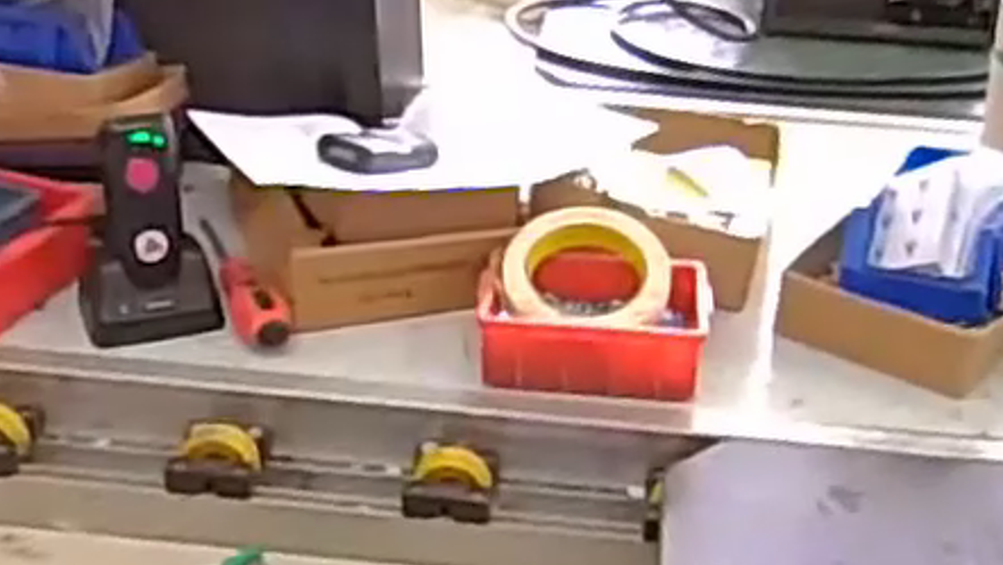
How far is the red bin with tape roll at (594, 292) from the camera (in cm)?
94.9
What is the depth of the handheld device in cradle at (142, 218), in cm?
96.2
